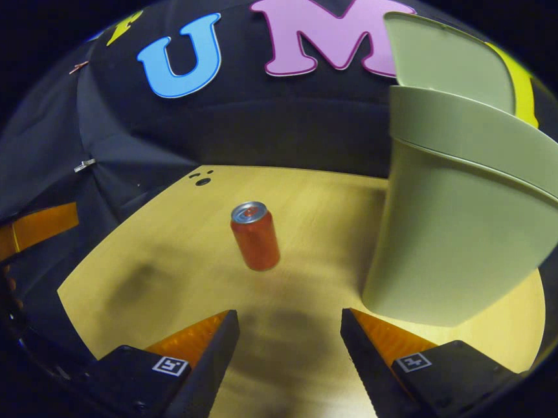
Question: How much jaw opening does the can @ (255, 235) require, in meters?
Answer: Close to 0.058 m.

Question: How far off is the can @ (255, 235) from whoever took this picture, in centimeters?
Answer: Its depth is about 28.6 cm.

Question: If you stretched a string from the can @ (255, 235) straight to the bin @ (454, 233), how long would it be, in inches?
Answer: 9.3 in

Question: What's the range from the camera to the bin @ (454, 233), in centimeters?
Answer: Looks like 11.8 cm.

